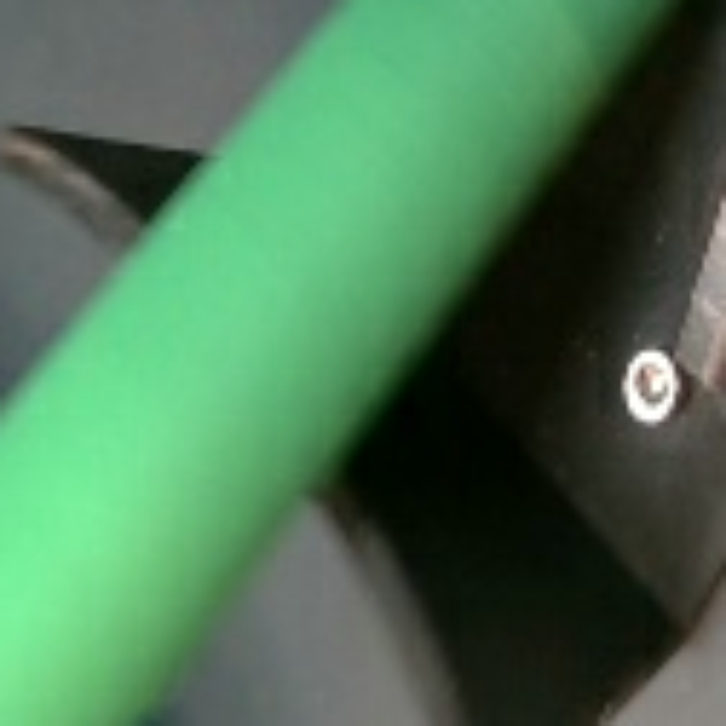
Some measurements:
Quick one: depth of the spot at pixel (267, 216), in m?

0.122m

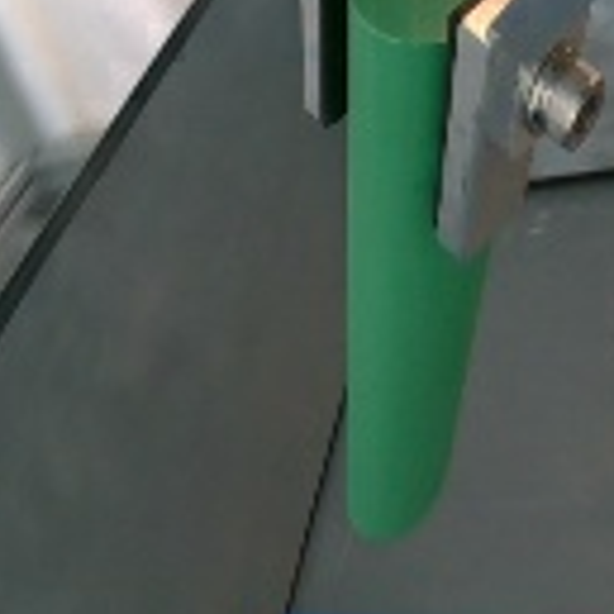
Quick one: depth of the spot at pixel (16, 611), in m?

0.384m

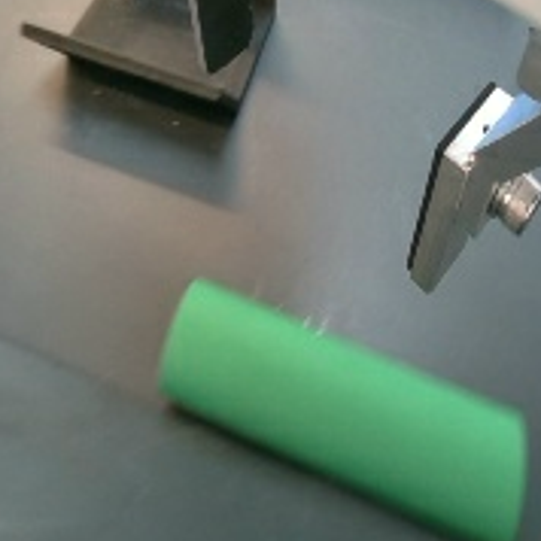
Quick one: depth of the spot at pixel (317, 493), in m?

0.197m

